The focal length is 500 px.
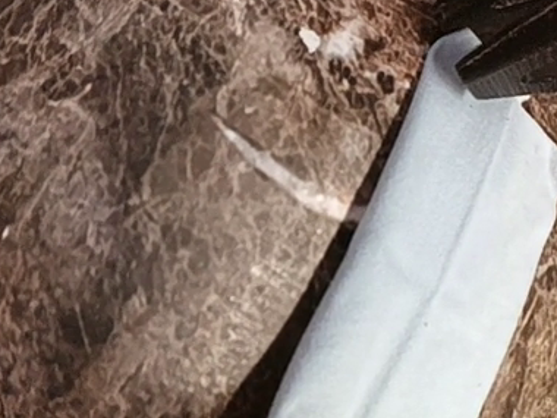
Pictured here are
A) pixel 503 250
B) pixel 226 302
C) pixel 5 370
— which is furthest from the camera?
pixel 503 250

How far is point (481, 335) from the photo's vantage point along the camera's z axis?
0.131 m

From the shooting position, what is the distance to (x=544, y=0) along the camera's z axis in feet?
0.317

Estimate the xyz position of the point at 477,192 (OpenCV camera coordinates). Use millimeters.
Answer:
(54, -4, 131)

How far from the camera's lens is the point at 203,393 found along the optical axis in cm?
9.7

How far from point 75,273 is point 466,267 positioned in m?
0.097

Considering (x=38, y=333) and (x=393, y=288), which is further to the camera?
(x=393, y=288)

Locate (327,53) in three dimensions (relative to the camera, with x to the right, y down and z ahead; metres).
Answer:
(0.012, -0.036, 0.113)

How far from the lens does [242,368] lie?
0.331 ft

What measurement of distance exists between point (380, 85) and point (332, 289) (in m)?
0.051

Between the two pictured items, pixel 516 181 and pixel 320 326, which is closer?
pixel 320 326

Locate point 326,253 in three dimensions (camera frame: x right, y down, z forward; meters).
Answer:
(0.011, 0.010, 0.111)

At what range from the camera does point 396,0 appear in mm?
124

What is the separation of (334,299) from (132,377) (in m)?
0.046

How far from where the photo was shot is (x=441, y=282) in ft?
0.406

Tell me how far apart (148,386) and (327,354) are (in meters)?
0.039

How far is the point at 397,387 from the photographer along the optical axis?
0.116m

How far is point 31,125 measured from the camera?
84 millimetres

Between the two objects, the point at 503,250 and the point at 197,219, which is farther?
the point at 503,250

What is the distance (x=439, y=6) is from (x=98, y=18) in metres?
0.090

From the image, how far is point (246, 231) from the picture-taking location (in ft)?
0.337

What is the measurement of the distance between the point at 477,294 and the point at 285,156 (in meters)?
0.068

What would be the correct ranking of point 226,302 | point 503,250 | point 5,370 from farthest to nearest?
point 503,250
point 226,302
point 5,370
